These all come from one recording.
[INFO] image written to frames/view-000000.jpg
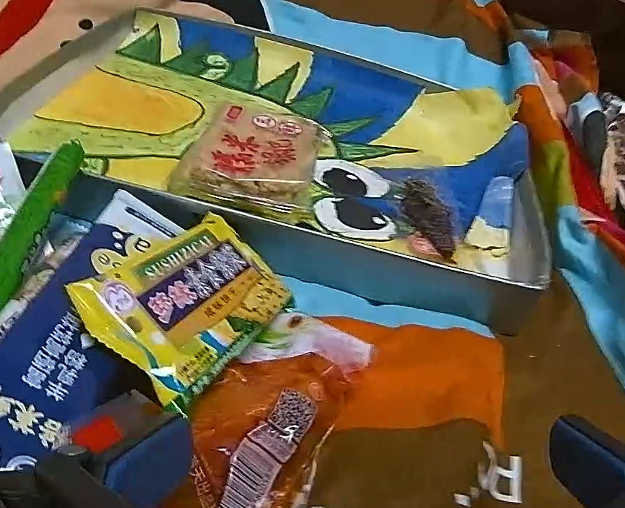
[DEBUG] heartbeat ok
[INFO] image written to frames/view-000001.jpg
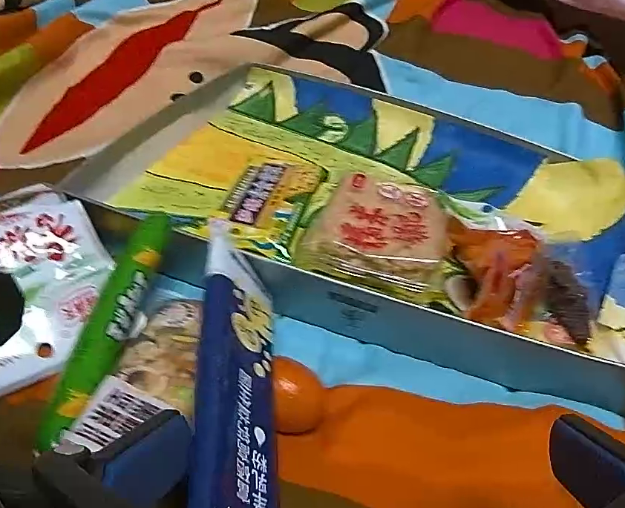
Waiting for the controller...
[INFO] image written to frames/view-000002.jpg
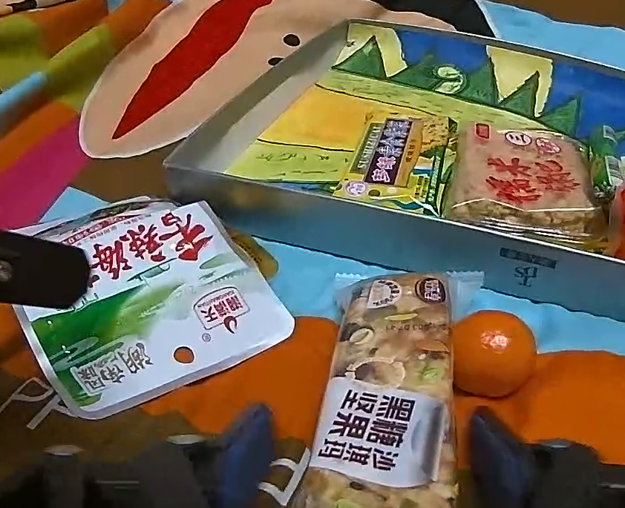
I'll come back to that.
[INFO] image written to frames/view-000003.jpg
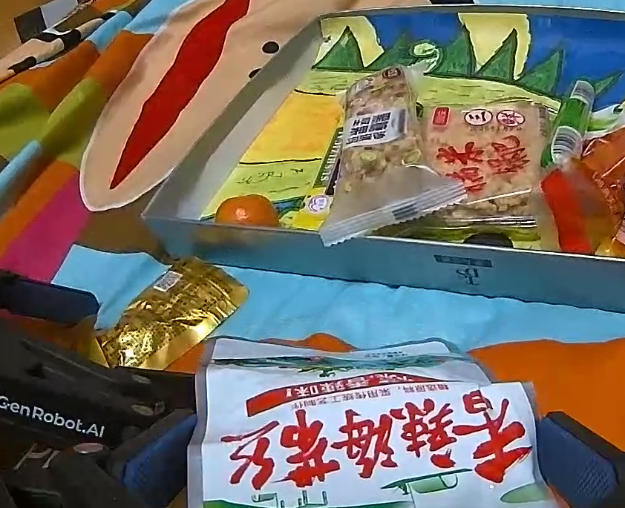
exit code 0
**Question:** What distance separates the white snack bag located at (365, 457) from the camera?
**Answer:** ~11.6 cm.

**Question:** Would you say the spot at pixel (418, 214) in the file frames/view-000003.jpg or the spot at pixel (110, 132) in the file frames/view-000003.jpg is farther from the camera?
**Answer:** The spot at pixel (110, 132) in the file frames/view-000003.jpg.

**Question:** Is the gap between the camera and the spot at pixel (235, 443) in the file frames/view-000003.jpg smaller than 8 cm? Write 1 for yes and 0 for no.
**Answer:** 0

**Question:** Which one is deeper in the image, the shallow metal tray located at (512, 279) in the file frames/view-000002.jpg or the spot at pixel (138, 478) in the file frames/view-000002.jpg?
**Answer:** The shallow metal tray located at (512, 279) in the file frames/view-000002.jpg.

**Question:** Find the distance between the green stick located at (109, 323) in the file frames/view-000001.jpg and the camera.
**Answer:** ~20.7 cm.

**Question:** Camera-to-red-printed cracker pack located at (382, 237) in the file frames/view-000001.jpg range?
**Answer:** ~30.8 cm.

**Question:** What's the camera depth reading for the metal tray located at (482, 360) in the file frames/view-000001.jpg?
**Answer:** ~24.7 cm.

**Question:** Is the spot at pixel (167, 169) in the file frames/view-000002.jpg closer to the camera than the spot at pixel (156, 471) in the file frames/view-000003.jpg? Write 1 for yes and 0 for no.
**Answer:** 0

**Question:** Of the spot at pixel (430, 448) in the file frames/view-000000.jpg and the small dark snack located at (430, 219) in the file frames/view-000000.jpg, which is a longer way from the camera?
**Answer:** The small dark snack located at (430, 219) in the file frames/view-000000.jpg.

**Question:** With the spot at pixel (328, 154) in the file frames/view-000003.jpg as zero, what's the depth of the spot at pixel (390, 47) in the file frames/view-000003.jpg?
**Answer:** ~9.0 cm.

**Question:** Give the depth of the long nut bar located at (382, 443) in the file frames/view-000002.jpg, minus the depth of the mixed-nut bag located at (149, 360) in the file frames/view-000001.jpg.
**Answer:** -8.0 cm.

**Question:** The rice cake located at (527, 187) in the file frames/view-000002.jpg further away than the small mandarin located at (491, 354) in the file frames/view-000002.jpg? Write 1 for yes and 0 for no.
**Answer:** 1

